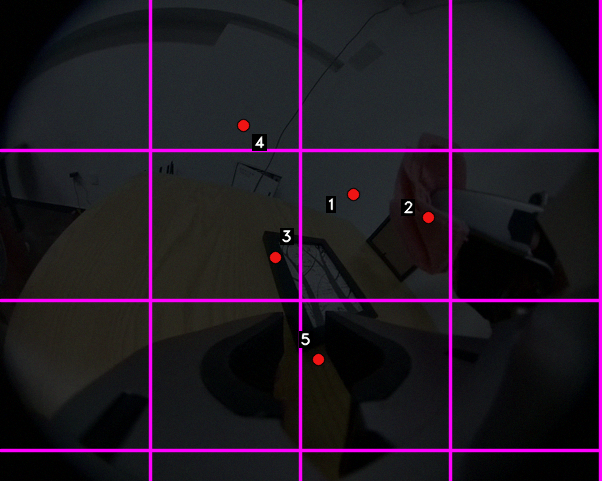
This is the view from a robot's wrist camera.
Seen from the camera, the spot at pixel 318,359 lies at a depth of 10.5 cm.
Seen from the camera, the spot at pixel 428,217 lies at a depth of 8.1 cm.
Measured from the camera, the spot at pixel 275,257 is 17.3 cm away.
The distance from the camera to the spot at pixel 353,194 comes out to 49.3 cm.
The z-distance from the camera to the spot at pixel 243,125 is 62.5 cm.
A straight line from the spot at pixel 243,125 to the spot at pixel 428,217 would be 92.3 cm long.
